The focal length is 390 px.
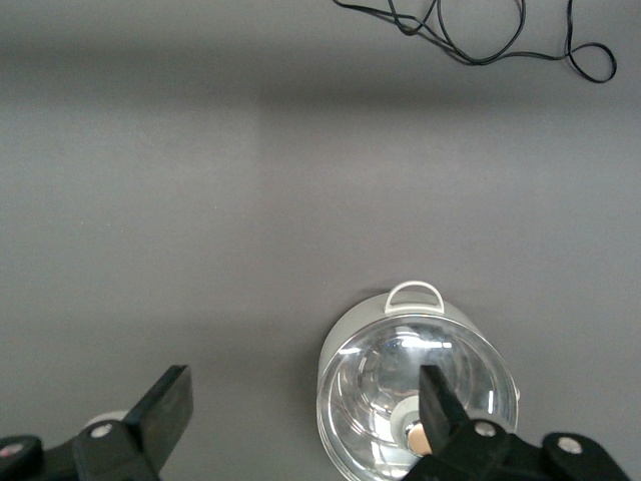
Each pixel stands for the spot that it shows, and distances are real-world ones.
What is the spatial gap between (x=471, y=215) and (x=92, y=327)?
0.611 metres

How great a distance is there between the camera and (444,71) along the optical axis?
562mm

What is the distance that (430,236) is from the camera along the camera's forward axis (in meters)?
0.579

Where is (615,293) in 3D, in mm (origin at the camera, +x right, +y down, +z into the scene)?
(436, 76, 573)

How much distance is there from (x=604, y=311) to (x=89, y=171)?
80.9 cm

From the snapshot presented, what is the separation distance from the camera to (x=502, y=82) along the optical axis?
1.836 ft

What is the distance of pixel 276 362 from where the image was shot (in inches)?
23.67

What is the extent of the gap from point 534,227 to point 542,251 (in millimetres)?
37

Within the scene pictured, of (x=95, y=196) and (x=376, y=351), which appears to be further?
(x=95, y=196)

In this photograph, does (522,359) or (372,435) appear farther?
(522,359)

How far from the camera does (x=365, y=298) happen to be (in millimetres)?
589

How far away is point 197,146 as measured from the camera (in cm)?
58.2

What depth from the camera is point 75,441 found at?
102 millimetres

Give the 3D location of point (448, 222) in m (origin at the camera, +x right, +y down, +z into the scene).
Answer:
(0.186, -0.028, 0.576)

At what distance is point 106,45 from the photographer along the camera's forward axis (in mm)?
577

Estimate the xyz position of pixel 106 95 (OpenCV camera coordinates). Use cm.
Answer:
(-32.8, -22.2, 58.2)

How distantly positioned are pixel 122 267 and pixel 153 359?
0.153m

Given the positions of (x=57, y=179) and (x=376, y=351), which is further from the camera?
(x=57, y=179)

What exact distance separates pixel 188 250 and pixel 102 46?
1.087 feet

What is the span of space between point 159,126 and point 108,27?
6.50 inches

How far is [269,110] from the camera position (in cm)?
57.5
